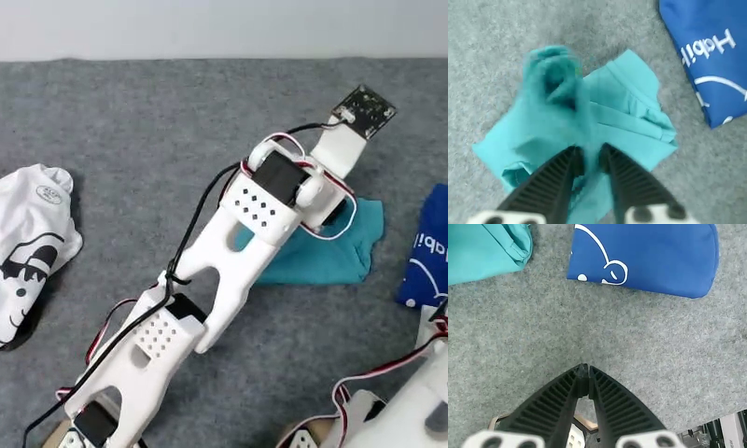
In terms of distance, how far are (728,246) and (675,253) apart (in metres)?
0.089

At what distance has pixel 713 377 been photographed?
276 millimetres

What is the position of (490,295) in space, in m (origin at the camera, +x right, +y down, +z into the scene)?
(-0.118, -0.044, 0.224)

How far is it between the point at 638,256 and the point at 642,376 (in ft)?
0.460

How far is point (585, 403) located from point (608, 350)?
7.0cm

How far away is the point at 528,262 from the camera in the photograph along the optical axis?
0.739ft

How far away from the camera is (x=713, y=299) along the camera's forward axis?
26.2 centimetres

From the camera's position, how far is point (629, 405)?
9.6cm

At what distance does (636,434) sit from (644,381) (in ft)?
0.623

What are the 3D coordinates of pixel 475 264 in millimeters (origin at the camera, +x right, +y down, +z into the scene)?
(-122, -69, 203)

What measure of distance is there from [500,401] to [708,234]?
0.288m

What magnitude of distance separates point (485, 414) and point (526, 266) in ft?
0.565

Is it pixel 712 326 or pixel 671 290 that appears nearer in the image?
pixel 671 290

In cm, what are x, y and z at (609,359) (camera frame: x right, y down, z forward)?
(0.8, 2.8, 25.2)

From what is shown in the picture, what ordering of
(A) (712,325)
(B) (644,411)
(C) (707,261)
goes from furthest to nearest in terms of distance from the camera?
(A) (712,325)
(C) (707,261)
(B) (644,411)

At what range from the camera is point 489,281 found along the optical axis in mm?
222

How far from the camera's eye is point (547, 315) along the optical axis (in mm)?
235

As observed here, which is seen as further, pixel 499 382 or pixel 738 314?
pixel 738 314

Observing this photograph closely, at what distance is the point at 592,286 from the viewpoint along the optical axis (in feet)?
0.781

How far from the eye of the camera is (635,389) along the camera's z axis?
262mm

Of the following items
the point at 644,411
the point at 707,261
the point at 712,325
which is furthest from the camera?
the point at 712,325

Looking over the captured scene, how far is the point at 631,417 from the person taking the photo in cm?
8.9
